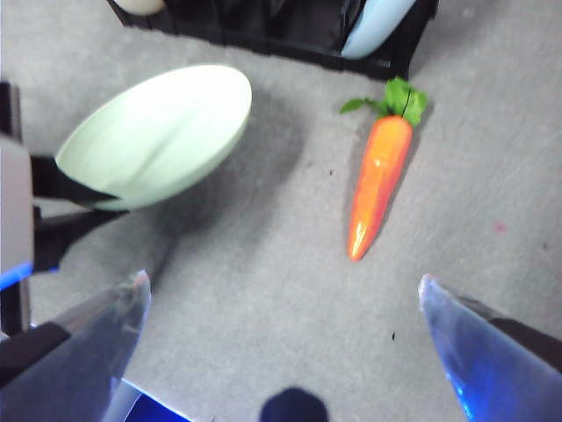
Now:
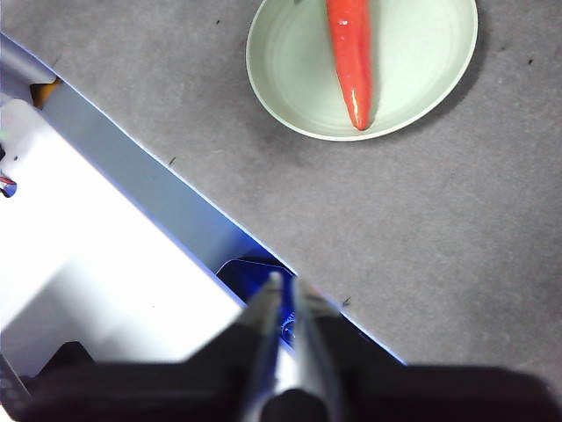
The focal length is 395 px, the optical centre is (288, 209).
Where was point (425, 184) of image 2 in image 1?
[267, 288]
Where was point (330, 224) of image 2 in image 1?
[190, 345]
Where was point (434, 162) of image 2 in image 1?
[272, 267]
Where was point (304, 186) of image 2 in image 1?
[162, 312]
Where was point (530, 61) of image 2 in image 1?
[331, 172]
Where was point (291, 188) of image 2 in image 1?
[149, 317]
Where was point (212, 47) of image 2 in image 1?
hidden
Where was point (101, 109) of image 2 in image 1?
out of view
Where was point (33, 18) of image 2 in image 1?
out of view
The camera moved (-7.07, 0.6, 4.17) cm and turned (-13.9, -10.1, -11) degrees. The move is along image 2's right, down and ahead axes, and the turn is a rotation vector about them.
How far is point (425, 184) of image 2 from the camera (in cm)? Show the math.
In image 1: (267, 288)
Lens distortion: small
With the camera's turn undone = (267, 288) rotated by (13.9, 10.1, 11) degrees = (331, 193)
Parallax in x = 331 - 425 = -94 px
Pixels from centre = 331 - 288 = 43 px
Depth = (focal length * move right - pixels from centre * move ahead) / parallax = (395 * (-7.07) - 43 * 4.17) / (-94) = (-2792.65 - 179.31) / (-94) = -2971.96 / (-94) = 31.6 cm
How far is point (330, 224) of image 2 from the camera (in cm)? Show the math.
In image 1: (190, 345)
Lens distortion: small
With the camera's turn undone = (190, 345) rotated by (13.9, 10.1, 11) degrees = (251, 229)
Parallax in x = 251 - 330 = -79 px
Pixels from centre = 251 - 288 = -37 px
Depth = (focal length * move right - pixels from centre * move ahead) / parallax = (395 * (-7.07) - (-37) * 4.17) / (-79) = (-2792.65 - (-154.29)) / (-79) = -2638.36 / (-79) = 33.4 cm
